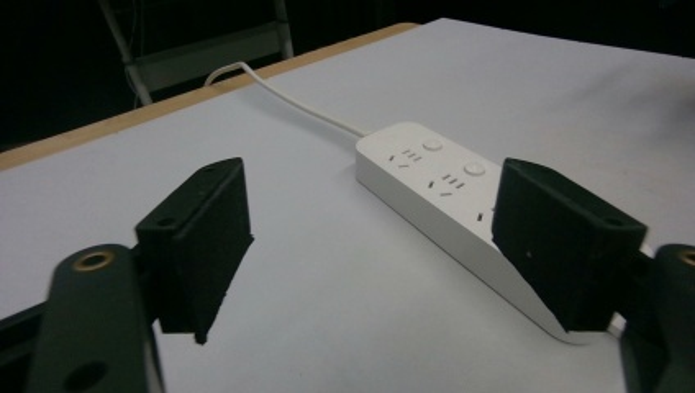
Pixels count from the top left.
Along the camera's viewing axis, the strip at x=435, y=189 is 247 millimetres out.
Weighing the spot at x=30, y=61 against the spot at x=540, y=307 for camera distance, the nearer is the spot at x=540, y=307.
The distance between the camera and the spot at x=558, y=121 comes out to 367 millimetres.
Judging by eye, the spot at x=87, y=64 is 1452 millimetres from the camera.
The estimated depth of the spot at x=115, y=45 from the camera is 1485 millimetres.
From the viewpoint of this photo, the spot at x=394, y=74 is 498 millimetres away.
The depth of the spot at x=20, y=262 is 258 millimetres.
